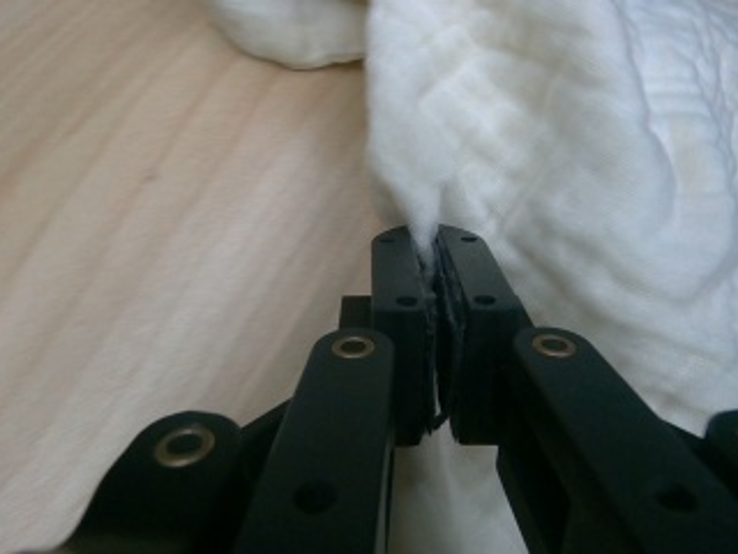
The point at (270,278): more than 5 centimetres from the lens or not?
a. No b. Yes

b

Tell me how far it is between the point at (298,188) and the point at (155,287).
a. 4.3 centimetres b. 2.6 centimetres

a

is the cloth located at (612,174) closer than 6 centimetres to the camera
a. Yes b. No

b

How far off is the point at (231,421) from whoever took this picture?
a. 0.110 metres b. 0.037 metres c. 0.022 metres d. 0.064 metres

d

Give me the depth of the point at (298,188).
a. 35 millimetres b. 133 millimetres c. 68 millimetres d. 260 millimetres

b

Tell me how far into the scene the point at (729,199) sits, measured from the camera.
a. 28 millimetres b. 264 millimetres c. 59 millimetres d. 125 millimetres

d

